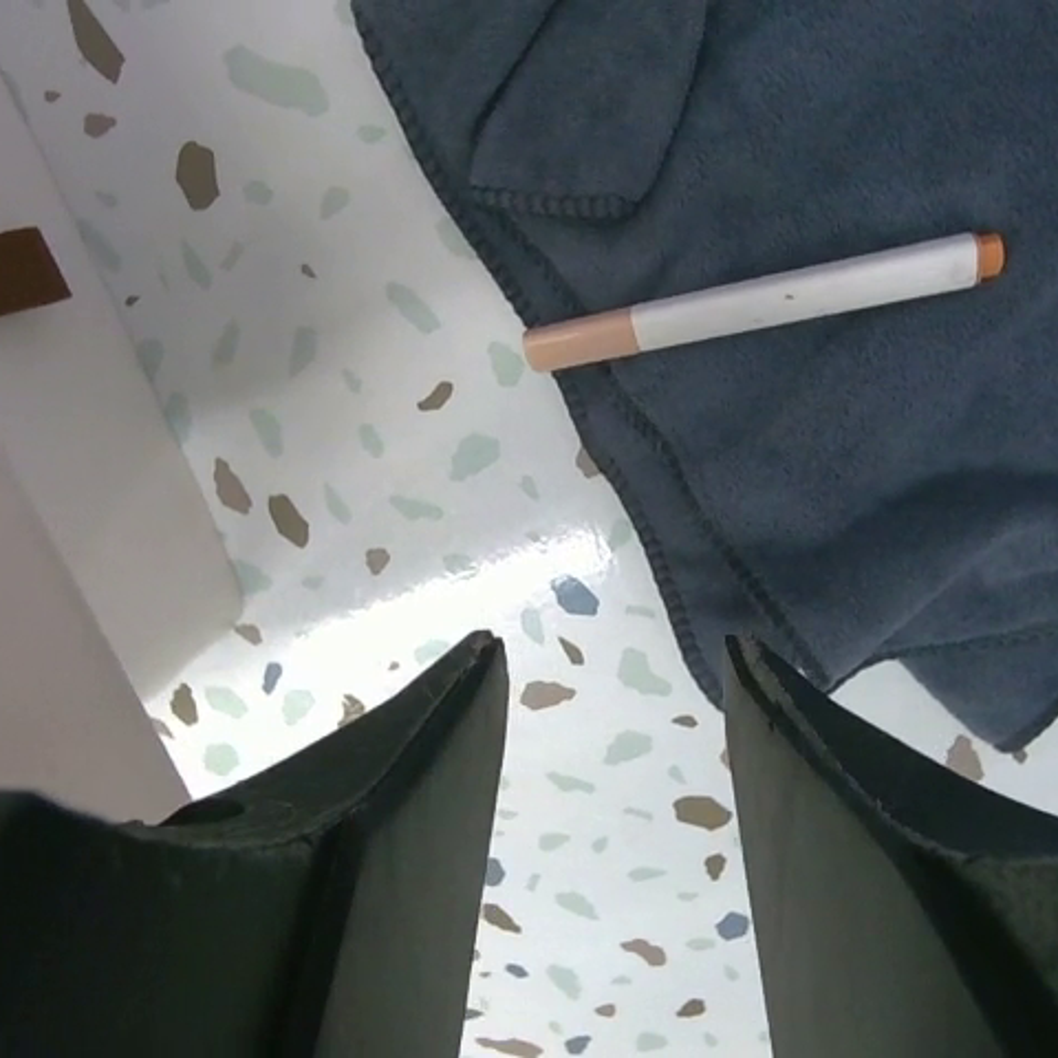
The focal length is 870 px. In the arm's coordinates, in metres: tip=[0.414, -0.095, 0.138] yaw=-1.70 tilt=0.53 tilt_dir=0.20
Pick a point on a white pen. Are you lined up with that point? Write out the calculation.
White pen: at (942, 265)
Where the gripper would land: (688, 465)
Error right in the picture: about 0.062 m
Error up in the picture: about 0.057 m
Picture right, in the arm's axes = (cos(yaw), sin(yaw)) = (cos(-1.70), sin(-1.70)) = (-0.129, -0.992)
Picture up, in the arm's axes = (-sin(yaw), cos(yaw)) = (0.992, -0.129)
Move = error right * picture right + error up * picture up = 0.062 * (-0.129, -0.992) + 0.057 * (0.992, -0.129) = (0.049, -0.069) m
New position = tip + move = (0.414, -0.095) + (0.049, -0.069) = (0.463, -0.164) m
Distance to move = sqrt(0.049^2 + (-0.069)^2) = 0.085 m
Lined up (within 0.02 m)? 0.085 >= 0.02, so no
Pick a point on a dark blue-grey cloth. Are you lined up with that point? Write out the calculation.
Dark blue-grey cloth: at (995, 486)
Where the gripper would land: (688, 465)
Error right in the picture: about 0.085 m
Error up in the picture: about -0.001 m
Picture right, in the arm's axes = (cos(yaw), sin(yaw)) = (cos(-1.70), sin(-1.70)) = (-0.129, -0.992)
Picture up, in the arm's axes = (-sin(yaw), cos(yaw)) = (0.992, -0.129)
Move = error right * picture right + error up * picture up = 0.085 * (-0.129, -0.992) + (-0.001) * (0.992, -0.129) = (-0.012, -0.084) m
New position = tip + move = (0.414, -0.095) + (-0.012, -0.084) = (0.402, -0.179) m
Distance to move = sqrt((-0.012)^2 + (-0.084)^2) = 0.085 m
Lined up (within 0.02 m)? 0.085 >= 0.02, so no
